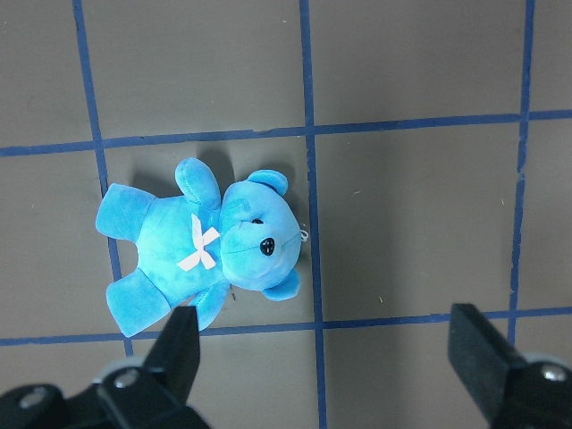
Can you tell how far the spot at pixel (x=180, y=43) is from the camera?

0.445 m.

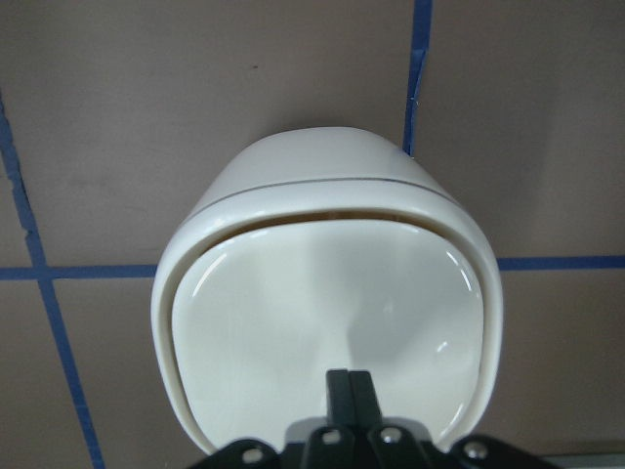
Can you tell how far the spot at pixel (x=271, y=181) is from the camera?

0.159 m.

